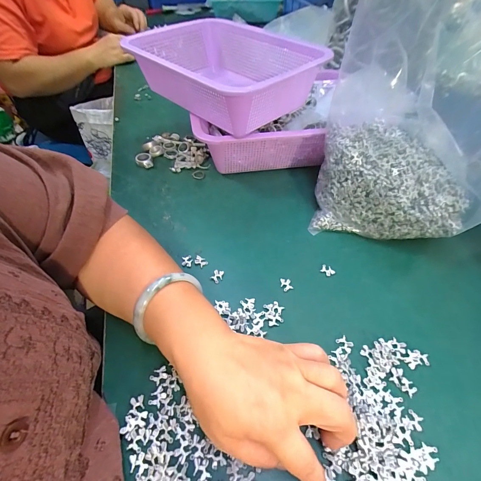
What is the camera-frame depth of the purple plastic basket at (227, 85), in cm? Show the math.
Opposite edges: (120, 44), (307, 98)
Real size across the line of sight ≈ 28.5 cm
Apparent size = √((307 − 120)² + (98 − 44)²) = 195 px
Focal length ≈ 280 px
Depth = focal length × real size / apparent size = 280 × 28.5 / 195 = 40.9 cm
